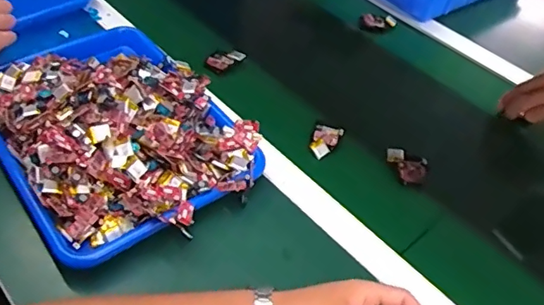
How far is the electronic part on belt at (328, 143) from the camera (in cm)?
65.3
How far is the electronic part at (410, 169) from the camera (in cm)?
62.8
